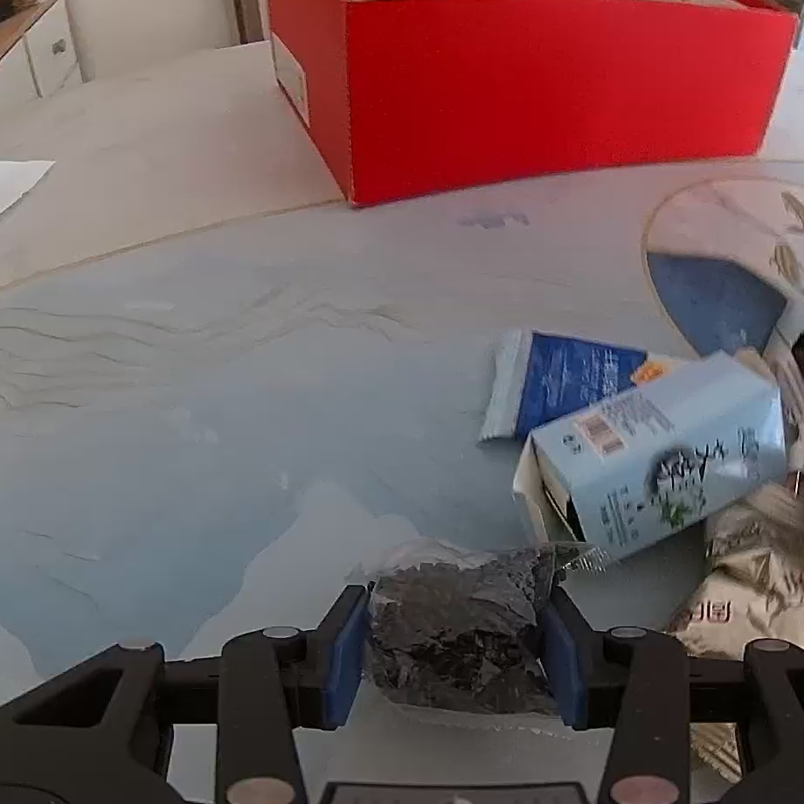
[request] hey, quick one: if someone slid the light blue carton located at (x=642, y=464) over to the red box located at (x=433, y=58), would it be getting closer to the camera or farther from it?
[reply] farther
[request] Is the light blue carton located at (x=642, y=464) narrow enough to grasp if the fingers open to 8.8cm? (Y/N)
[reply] Y
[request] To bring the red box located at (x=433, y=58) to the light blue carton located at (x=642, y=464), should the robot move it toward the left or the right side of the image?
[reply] right
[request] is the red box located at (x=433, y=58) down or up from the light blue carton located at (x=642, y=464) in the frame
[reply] up
